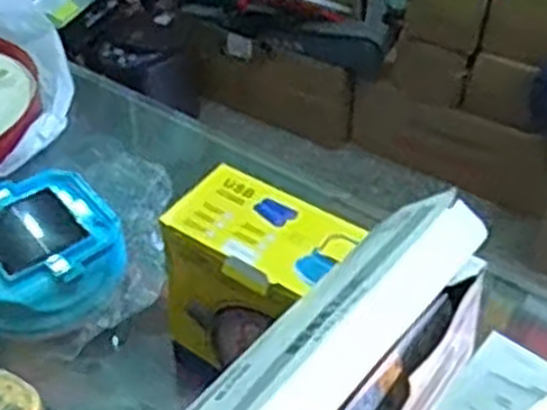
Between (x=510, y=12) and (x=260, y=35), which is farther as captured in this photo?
(x=260, y=35)

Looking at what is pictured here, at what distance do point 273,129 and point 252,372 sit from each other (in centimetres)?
208.1

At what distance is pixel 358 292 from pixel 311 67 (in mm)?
1971

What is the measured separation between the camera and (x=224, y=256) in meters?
0.664

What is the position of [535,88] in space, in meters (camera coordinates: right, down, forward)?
(0.557, -0.251, 1.979)

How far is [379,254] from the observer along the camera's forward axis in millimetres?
480

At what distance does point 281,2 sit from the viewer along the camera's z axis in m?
2.258

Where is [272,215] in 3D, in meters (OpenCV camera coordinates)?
(-0.002, 0.008, 0.698)

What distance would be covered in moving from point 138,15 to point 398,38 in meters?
0.668

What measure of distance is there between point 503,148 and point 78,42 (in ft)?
3.457

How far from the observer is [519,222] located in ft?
7.137

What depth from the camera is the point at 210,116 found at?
2536 millimetres

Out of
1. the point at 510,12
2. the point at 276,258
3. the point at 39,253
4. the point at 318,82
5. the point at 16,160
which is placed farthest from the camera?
the point at 318,82

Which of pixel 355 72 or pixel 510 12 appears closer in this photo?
pixel 510 12

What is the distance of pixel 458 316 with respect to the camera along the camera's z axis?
0.495 metres

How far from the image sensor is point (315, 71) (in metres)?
2.381

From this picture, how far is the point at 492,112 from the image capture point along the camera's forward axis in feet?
6.819

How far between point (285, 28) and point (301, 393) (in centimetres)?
196.2

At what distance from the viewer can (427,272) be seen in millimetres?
460

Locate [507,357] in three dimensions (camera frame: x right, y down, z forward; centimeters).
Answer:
(17.6, 11.7, 68.9)

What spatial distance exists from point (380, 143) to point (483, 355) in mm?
1648

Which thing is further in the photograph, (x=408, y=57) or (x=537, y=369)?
(x=408, y=57)

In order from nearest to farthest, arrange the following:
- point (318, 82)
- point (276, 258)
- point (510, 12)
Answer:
point (276, 258) → point (510, 12) → point (318, 82)
